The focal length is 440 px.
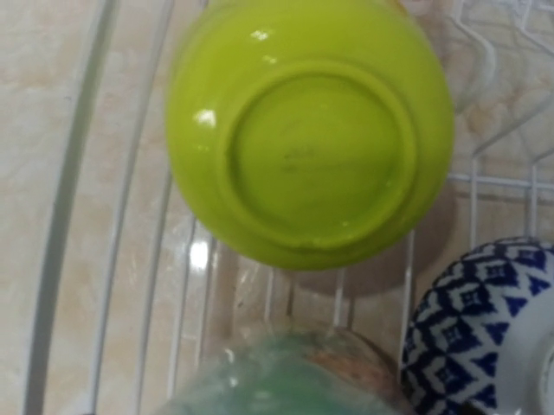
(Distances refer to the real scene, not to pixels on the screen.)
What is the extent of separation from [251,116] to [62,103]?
187 millimetres

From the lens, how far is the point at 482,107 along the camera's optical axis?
23.1 centimetres

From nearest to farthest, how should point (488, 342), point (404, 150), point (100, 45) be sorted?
point (404, 150), point (488, 342), point (100, 45)

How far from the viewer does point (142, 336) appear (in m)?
0.22

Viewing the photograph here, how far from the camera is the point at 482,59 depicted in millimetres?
237

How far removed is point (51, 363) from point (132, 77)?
0.17 m

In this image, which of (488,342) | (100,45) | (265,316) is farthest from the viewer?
(100,45)

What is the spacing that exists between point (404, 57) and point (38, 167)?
220mm

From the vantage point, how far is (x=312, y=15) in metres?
0.12

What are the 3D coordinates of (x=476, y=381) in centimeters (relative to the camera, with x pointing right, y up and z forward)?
(7.2, -6.1, 14.2)

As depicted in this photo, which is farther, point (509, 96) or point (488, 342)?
point (509, 96)

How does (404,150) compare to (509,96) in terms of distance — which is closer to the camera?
(404,150)

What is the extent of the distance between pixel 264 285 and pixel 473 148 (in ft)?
0.44

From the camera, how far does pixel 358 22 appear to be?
0.390 feet

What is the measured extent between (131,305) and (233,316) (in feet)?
0.18

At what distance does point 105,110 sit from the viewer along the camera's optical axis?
0.25 m

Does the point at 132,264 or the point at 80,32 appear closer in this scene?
the point at 132,264

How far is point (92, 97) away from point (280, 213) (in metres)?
0.18

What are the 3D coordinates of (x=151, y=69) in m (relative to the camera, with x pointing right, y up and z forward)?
(-0.073, 0.083, 0.254)

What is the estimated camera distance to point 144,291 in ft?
0.74

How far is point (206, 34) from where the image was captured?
13.1 centimetres

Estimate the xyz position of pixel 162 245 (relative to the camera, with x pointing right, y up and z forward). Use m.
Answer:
(-0.059, -0.020, 0.230)

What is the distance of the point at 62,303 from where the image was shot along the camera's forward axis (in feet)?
0.75
